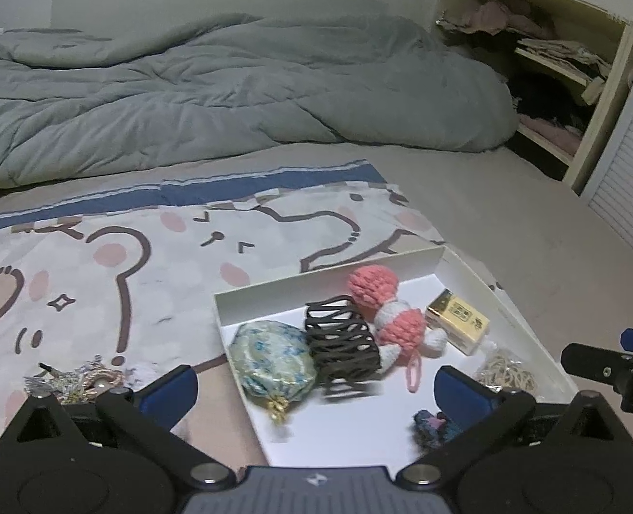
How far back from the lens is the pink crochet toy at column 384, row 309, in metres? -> Roughly 0.370 m from the viewpoint.
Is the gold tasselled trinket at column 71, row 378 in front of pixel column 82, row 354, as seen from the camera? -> yes
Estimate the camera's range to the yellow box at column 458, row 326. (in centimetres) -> I'd estimate 39.4 cm.
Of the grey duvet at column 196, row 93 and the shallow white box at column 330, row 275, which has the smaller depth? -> The shallow white box is the nearer one.
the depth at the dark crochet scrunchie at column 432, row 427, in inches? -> It's roughly 10.7 in from the lens.
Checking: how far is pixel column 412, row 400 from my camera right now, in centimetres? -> Approximately 32.8 cm.
